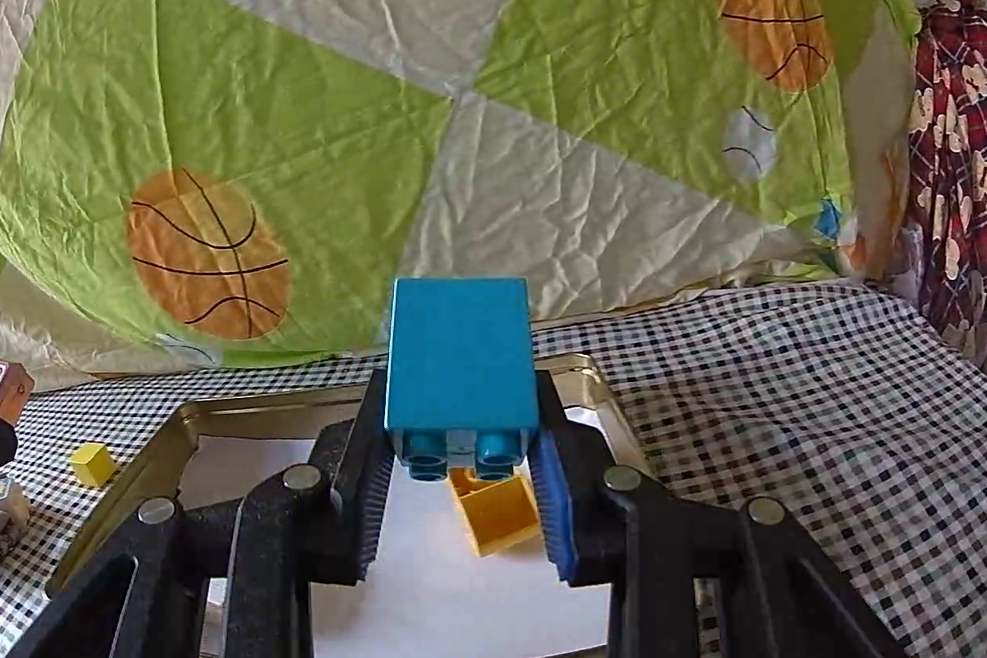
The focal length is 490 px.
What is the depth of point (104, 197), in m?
0.36
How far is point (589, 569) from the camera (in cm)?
6.3
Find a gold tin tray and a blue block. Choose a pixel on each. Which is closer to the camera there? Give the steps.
Gold tin tray: pixel (586, 386), depth ≈ 28.5 cm
Blue block: pixel (462, 404), depth ≈ 9.6 cm
Comparison: 9.6 < 28.5
Closer to the camera: blue block
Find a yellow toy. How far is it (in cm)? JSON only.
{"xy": [497, 512], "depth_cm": 19.1}
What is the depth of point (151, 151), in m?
0.35
